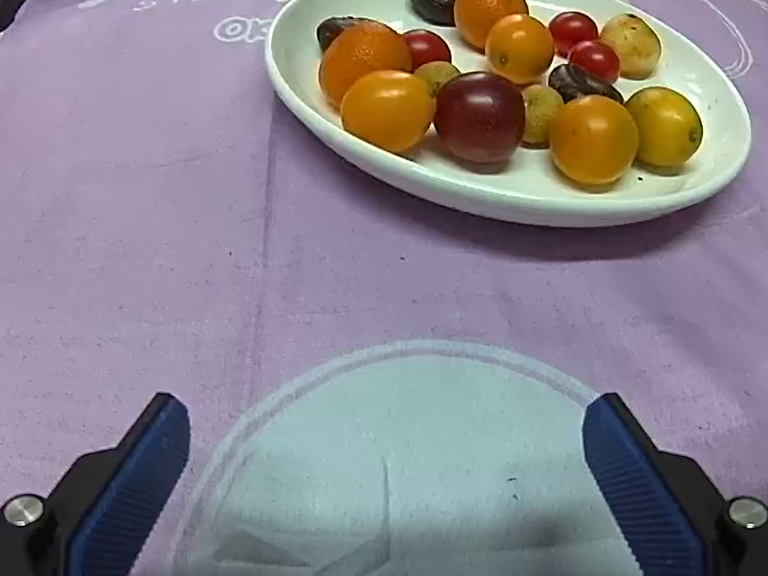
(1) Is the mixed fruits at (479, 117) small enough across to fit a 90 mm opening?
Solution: Yes
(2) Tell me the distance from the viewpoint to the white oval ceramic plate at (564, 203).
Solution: 178 mm
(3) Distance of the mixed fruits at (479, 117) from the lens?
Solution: 212 mm
